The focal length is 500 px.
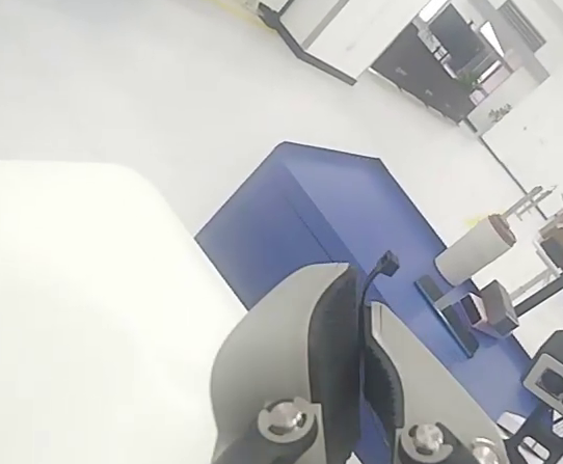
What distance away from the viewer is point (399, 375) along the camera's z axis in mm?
100

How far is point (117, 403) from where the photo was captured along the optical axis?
18.51 inches

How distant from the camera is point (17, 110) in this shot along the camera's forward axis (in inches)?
70.03

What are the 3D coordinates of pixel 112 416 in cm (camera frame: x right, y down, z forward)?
(-15.4, 16.7, 45.6)

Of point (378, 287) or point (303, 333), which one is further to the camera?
point (378, 287)

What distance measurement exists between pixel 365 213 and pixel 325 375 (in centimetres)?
76.3

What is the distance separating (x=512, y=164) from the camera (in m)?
6.527

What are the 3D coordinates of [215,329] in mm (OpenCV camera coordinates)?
(-81, 120, 625)

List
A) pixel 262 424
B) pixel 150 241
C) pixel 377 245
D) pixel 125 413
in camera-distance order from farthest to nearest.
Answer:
pixel 377 245, pixel 150 241, pixel 125 413, pixel 262 424

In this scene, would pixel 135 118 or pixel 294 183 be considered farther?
pixel 135 118

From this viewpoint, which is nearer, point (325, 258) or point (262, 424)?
point (262, 424)

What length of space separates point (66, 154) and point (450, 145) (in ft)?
16.386

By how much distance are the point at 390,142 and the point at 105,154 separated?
329.2 cm

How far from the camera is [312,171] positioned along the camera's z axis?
0.804 m

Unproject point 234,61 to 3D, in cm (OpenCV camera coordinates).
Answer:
(-28.7, -107.3, 344.8)

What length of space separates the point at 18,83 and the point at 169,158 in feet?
1.839

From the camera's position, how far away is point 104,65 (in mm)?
2333

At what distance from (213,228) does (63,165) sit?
0.733ft

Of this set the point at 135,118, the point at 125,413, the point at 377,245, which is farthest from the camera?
the point at 135,118

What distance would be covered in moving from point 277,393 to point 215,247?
697mm

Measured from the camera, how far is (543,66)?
20.238 ft

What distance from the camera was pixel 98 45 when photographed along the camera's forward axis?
241.5 cm

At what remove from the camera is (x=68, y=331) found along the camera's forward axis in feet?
1.615
